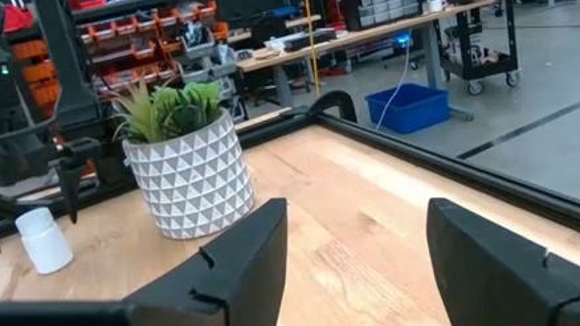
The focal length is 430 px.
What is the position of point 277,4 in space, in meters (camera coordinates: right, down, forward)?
(-0.106, -1.371, 3.646)

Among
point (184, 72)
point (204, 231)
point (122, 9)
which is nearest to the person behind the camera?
point (204, 231)

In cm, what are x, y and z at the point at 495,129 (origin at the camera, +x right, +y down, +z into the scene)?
(123.3, -20.2, 248.1)

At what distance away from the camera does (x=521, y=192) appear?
1.329 ft

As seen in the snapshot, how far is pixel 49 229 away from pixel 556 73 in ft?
11.57

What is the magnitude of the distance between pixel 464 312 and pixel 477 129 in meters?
2.71

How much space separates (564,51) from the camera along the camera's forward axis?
139.85 inches

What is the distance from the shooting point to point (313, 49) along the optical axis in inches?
91.76

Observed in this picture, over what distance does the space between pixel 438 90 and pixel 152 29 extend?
5.985ft

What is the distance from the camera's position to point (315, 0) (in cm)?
361.7

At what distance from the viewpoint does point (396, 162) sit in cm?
56.8

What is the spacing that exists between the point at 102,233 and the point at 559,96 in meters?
2.99

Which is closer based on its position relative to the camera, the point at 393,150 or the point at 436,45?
the point at 393,150

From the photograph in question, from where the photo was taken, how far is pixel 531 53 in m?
3.75

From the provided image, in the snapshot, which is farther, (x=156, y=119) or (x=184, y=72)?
(x=184, y=72)

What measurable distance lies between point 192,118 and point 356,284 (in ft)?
0.84

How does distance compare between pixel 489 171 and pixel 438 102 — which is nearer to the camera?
pixel 489 171

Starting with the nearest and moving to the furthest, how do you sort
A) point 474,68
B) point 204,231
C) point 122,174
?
1. point 204,231
2. point 122,174
3. point 474,68

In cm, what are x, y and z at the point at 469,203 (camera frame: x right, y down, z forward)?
(18.6, 4.2, 43.4)

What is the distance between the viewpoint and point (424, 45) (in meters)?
2.86

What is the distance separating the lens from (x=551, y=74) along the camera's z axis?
3.12 m

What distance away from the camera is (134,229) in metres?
0.58

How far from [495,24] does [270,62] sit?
2.31 meters
